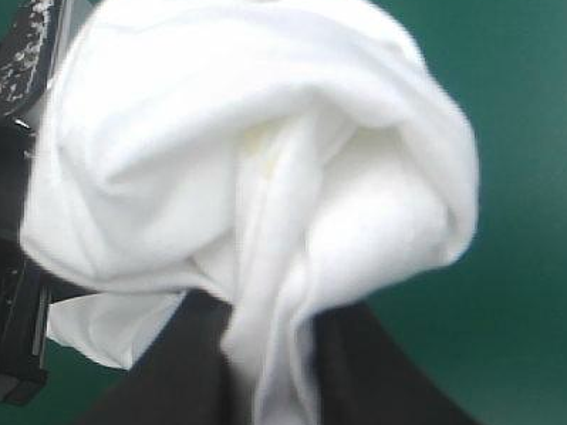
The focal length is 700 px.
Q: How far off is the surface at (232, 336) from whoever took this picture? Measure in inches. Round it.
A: 4 inches
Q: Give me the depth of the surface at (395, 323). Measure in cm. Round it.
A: 32 centimetres
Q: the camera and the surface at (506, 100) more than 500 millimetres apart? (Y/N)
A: N
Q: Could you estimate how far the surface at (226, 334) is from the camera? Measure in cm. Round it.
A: 9 centimetres
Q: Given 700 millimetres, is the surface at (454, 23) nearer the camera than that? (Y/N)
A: Y
